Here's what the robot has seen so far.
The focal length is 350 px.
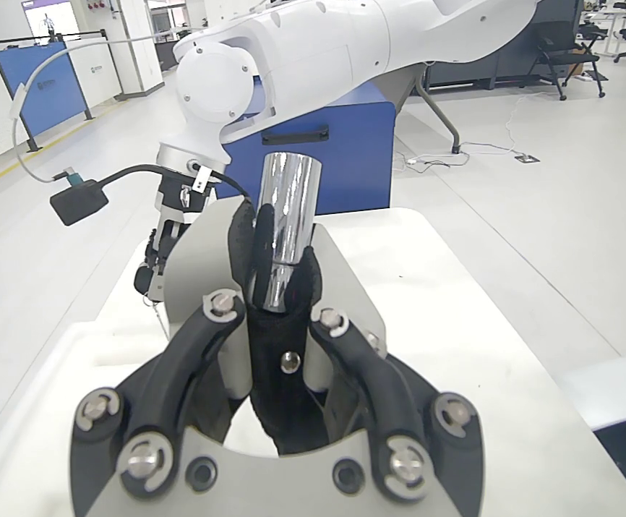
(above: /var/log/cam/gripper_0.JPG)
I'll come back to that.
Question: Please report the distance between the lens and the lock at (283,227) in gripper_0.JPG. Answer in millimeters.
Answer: 120

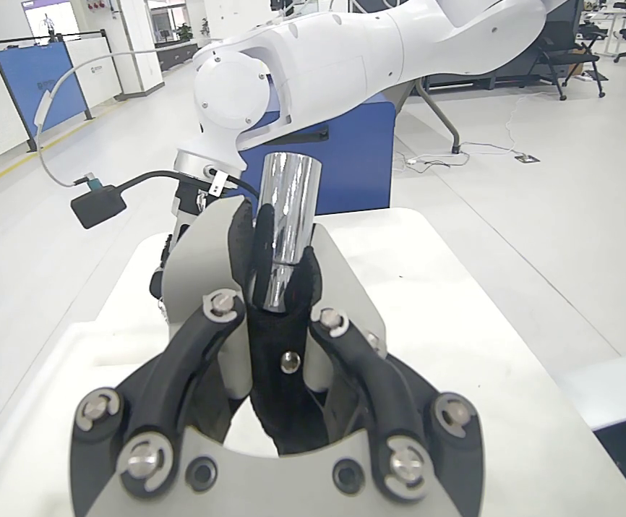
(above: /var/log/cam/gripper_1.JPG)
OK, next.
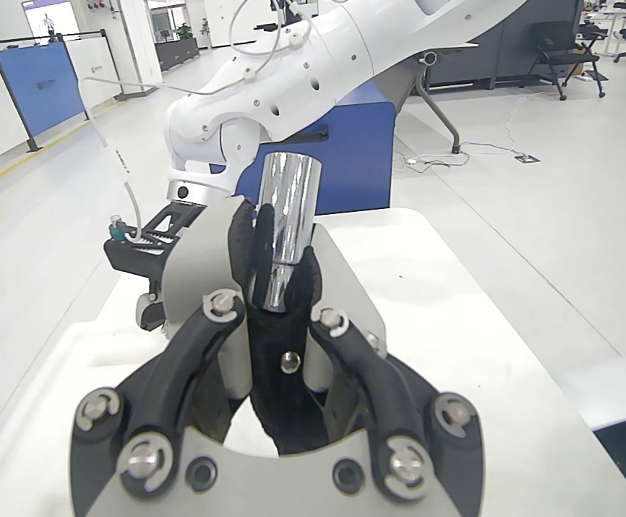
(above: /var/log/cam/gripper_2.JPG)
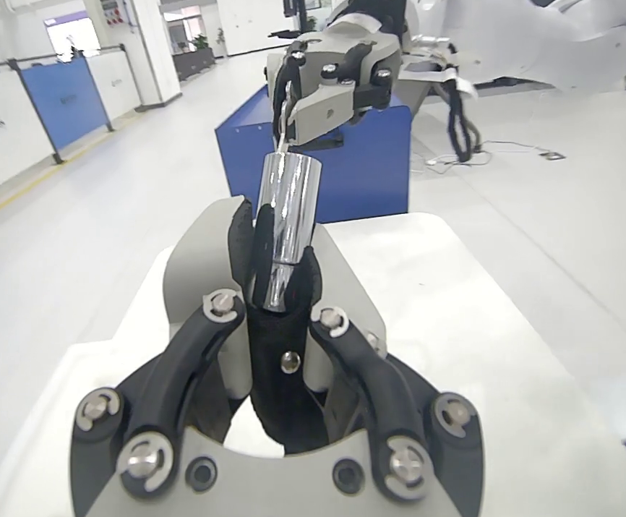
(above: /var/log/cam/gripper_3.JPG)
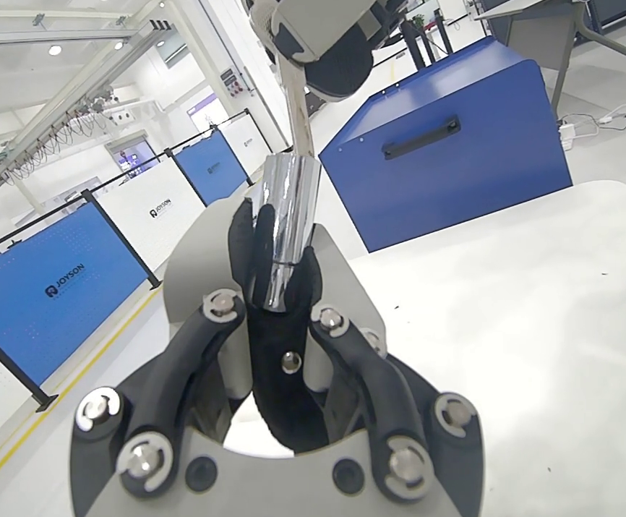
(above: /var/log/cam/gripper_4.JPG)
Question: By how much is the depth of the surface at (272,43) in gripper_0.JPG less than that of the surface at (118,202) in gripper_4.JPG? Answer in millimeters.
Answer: 3244

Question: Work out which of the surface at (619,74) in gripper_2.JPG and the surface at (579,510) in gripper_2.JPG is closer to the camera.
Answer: surface at (579,510) in gripper_2.JPG

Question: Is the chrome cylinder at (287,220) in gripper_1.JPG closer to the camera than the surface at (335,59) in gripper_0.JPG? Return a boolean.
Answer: true

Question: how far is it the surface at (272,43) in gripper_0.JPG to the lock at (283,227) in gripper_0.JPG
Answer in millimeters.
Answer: 269

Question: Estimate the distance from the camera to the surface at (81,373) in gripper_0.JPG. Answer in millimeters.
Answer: 402

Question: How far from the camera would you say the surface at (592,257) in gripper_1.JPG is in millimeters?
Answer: 1602

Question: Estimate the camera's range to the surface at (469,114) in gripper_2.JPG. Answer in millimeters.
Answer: 3420

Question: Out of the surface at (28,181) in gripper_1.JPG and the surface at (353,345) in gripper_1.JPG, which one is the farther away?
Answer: surface at (28,181) in gripper_1.JPG

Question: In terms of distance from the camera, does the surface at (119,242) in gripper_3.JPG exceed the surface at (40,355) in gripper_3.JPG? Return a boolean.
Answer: true

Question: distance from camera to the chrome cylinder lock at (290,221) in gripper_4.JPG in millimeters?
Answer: 115

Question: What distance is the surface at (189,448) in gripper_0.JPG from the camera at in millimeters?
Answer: 66

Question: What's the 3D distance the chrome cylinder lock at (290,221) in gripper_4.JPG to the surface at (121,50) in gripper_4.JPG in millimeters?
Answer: 6945

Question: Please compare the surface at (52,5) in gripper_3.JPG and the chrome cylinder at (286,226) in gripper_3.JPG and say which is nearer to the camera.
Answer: chrome cylinder at (286,226) in gripper_3.JPG

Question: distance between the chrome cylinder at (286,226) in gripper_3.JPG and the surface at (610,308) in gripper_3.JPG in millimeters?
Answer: 1624

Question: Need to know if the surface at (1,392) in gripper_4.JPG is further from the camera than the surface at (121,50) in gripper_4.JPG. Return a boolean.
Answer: false

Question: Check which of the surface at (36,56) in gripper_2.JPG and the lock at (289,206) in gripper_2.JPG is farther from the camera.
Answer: surface at (36,56) in gripper_2.JPG

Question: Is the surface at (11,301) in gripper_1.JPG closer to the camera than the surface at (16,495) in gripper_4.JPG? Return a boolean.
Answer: true

